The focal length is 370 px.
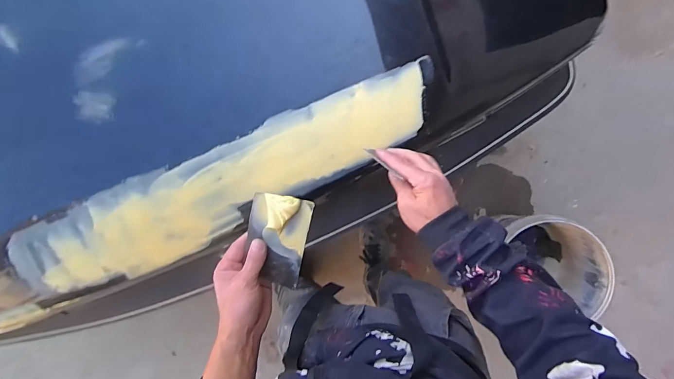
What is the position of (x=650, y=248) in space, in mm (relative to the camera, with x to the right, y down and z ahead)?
(1059, 198, 1262)

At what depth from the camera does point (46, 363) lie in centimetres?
135.6

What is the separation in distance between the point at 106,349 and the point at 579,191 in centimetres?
181.8

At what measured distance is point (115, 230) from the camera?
59.2 cm

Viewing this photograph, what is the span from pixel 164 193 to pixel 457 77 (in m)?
0.480

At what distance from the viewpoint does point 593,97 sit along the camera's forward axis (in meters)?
1.236

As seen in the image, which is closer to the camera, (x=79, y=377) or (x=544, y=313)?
(x=544, y=313)

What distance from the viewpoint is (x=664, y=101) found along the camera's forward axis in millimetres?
1233

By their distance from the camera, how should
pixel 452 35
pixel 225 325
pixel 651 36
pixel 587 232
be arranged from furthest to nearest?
pixel 651 36
pixel 587 232
pixel 452 35
pixel 225 325

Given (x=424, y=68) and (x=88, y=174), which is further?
(x=88, y=174)

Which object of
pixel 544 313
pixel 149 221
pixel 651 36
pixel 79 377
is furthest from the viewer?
pixel 79 377

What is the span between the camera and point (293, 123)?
0.570 metres

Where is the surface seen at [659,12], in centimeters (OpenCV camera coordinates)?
(106.2, -58.4, 123.4)

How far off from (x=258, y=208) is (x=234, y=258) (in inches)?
2.86

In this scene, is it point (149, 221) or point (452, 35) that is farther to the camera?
point (149, 221)

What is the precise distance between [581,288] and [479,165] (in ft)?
1.593

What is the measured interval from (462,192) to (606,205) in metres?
0.471

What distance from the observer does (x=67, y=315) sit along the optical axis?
0.705 meters

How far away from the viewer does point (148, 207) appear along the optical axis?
1.925 ft

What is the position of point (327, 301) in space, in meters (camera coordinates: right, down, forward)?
(-0.020, 0.220, 0.739)

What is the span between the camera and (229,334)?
431 mm

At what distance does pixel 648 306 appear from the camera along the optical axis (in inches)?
49.53

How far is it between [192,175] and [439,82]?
40.0 centimetres
